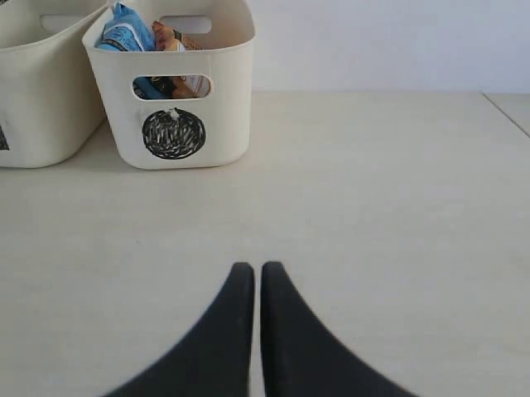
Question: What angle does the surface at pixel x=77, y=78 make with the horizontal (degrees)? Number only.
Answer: 82

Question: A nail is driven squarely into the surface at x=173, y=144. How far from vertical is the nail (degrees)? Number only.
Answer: 86

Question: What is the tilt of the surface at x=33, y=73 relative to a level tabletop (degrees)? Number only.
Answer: 82

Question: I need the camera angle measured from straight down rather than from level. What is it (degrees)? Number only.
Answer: 52

